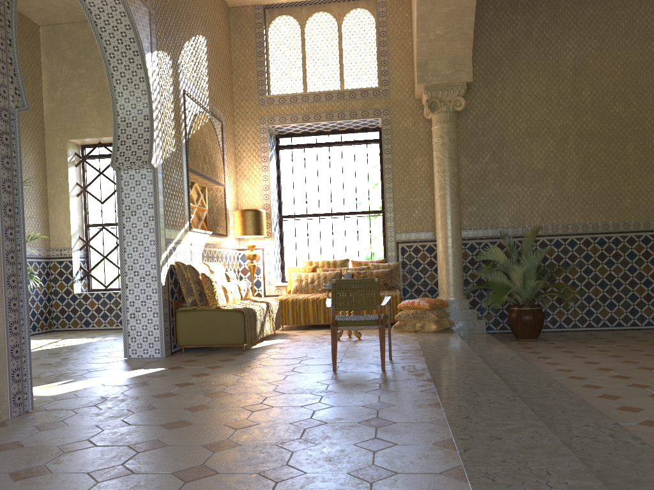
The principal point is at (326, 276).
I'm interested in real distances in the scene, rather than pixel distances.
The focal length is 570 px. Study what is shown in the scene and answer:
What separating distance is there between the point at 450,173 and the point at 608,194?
3854mm

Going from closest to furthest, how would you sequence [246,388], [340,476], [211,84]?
1. [340,476]
2. [246,388]
3. [211,84]

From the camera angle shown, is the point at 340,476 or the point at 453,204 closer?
the point at 340,476

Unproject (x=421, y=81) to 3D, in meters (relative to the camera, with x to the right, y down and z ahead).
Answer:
(2.09, -4.32, 12.54)

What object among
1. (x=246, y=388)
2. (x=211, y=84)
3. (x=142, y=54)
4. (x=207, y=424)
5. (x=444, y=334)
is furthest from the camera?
(x=211, y=84)

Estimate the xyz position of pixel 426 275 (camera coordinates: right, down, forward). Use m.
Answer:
(2.41, -0.01, 13.70)

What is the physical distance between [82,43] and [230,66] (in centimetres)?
403

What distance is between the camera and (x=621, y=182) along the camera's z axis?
13.2 meters

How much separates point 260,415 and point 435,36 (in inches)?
389

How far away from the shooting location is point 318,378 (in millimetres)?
6968

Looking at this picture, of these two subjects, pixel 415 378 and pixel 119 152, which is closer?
pixel 415 378

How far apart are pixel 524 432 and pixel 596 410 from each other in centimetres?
168

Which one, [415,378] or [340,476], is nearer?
[340,476]

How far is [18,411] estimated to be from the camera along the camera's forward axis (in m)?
5.67

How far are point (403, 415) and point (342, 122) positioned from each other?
33.6 ft

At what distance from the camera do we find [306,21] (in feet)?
46.5

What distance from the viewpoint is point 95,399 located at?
6.32 m

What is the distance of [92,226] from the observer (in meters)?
15.3

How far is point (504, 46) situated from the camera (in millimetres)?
13391

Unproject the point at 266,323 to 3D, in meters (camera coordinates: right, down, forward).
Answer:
(-1.16, 0.89, 10.76)

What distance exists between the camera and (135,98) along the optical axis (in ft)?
30.1

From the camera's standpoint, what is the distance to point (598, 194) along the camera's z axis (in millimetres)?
13204

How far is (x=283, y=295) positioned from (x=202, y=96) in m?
4.70
